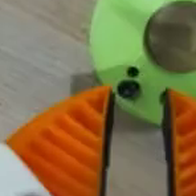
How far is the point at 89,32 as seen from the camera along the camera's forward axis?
24.9 centimetres

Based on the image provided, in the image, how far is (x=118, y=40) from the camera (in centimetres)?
23.0

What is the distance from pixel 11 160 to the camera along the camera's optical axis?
0.439 feet

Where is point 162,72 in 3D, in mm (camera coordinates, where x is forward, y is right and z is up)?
(235, 32, 13)

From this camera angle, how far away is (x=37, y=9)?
250 millimetres

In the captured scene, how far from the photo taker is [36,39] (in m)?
0.25

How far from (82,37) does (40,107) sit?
0.148 ft

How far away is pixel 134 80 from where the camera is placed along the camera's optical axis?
235 millimetres

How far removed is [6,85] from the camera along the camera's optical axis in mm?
263

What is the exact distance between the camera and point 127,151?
262 millimetres

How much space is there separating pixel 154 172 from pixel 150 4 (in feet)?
0.31

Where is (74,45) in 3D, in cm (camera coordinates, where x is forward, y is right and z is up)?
(25.2, -1.2, 2.7)

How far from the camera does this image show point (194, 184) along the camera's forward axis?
0.13 metres

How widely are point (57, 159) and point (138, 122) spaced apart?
121 millimetres

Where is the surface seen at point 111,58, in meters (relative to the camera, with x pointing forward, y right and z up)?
(0.234, 0.007, 0.019)
